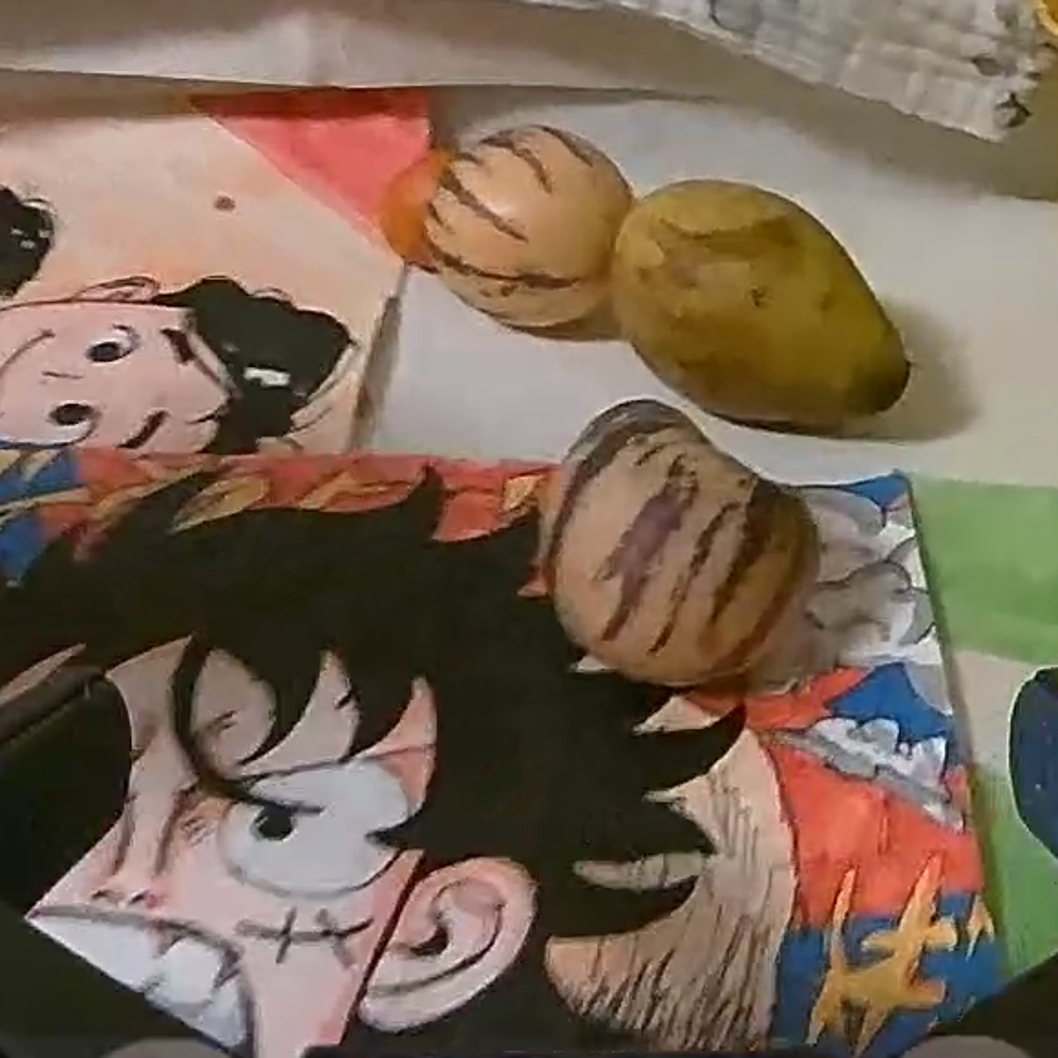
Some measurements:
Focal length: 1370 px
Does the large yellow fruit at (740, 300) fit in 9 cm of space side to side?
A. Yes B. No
A
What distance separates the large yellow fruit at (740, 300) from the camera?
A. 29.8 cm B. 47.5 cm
A
